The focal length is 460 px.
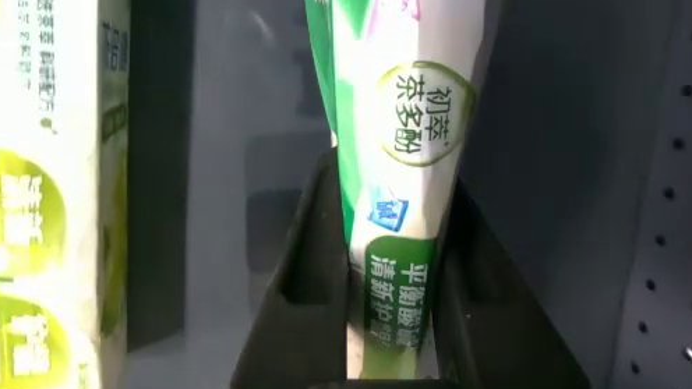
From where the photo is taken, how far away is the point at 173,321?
177 millimetres

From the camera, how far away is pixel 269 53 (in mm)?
165

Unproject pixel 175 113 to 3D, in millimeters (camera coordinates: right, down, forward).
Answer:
(-61, -29, 162)

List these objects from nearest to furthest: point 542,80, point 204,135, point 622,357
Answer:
1. point 204,135
2. point 542,80
3. point 622,357

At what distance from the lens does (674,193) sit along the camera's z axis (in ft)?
0.72

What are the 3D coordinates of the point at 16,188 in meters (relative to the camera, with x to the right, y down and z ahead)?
(-0.074, -0.001, 0.103)

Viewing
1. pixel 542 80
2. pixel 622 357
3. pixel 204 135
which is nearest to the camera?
pixel 204 135

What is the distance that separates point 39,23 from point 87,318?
2.75 inches

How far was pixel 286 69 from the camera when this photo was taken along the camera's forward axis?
16.8 centimetres

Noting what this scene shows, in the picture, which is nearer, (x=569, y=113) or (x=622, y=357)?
(x=569, y=113)

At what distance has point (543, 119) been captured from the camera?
20.7 centimetres

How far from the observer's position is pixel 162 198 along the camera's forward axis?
16.6 cm

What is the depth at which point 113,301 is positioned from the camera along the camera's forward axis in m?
0.13

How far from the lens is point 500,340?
0.07 metres

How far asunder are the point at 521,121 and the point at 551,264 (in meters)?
0.08

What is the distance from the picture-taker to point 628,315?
253mm

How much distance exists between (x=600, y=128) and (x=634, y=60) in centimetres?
3.4

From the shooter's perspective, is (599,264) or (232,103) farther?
(599,264)

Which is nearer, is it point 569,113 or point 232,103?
point 232,103

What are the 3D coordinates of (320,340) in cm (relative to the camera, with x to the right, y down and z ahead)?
(-0.4, 2.3, 7.3)

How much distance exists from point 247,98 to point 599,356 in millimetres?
238

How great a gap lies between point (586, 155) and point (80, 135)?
0.684 ft
